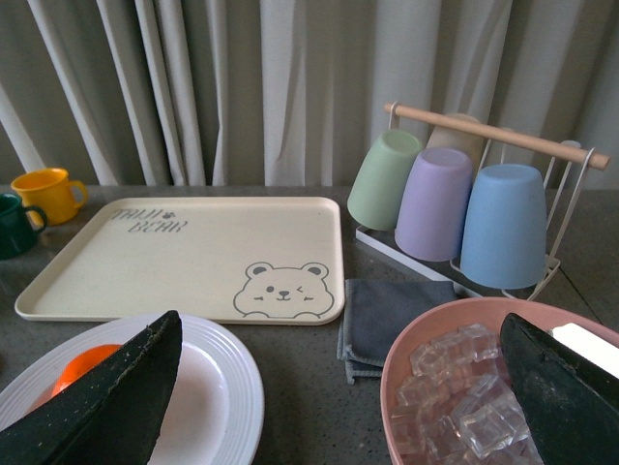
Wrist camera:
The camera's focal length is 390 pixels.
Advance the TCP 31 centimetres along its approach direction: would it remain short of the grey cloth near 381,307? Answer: no
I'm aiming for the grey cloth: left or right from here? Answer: right
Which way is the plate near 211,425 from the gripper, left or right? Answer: left
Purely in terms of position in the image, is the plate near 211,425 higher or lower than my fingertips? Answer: lower
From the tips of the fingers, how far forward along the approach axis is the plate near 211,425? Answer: 11.8 centimetres
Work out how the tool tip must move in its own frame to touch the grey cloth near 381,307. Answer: right 6.7 centimetres, down 20.0 centimetres, forward 24.2 centimetres
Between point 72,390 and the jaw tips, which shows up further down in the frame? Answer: point 72,390
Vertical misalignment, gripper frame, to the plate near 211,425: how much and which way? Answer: down 22.2 centimetres
